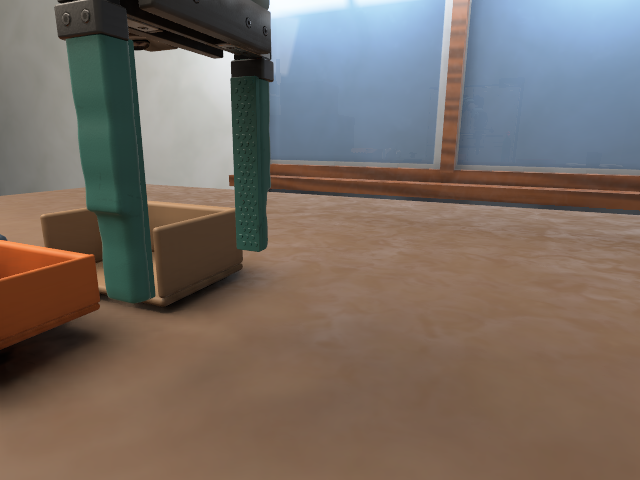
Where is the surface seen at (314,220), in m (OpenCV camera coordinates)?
(-0.009, -0.032, 0.662)

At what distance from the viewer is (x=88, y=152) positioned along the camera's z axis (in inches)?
5.80

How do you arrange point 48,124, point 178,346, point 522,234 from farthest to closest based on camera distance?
1. point 48,124
2. point 522,234
3. point 178,346

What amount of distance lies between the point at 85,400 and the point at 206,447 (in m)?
0.074

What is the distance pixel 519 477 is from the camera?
0.503ft

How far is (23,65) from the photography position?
2.460 m

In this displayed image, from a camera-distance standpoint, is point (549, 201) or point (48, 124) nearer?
point (549, 201)

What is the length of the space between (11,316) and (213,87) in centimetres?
195.0

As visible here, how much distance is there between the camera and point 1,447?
16.6 centimetres

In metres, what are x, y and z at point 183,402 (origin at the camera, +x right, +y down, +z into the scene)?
(-0.067, 0.079, 0.196)

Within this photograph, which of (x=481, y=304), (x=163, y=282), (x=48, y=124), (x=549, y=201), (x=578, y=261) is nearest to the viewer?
(x=163, y=282)

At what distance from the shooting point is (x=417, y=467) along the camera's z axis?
158 mm

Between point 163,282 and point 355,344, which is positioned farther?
point 163,282

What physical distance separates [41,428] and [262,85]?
0.650 ft

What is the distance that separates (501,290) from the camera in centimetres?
35.1

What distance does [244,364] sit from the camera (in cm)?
23.0

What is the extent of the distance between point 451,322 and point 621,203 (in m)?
1.313

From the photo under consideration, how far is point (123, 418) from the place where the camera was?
184mm

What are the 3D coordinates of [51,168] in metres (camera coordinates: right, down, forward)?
(-1.714, -0.456, 2.558)

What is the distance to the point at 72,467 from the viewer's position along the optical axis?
6.14 inches

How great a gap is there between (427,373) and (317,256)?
0.798 feet

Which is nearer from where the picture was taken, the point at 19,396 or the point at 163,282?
the point at 19,396

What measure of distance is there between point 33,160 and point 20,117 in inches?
10.90
